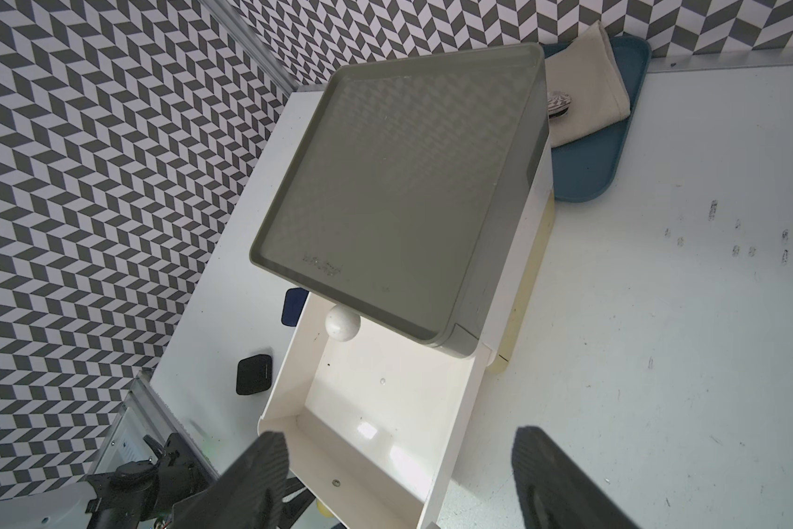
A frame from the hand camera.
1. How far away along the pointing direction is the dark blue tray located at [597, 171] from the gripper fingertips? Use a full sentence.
The approach-axis offset between the TCP and the dark blue tray located at [597, 171] is 12.3 inches.
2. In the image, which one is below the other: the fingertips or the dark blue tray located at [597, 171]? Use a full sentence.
In the image, the fingertips are below the dark blue tray located at [597, 171].
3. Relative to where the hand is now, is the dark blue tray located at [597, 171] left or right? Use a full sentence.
The dark blue tray located at [597, 171] is positioned to the gripper's right.
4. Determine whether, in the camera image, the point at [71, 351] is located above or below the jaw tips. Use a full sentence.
The point at [71, 351] appears above the jaw tips in the camera image.
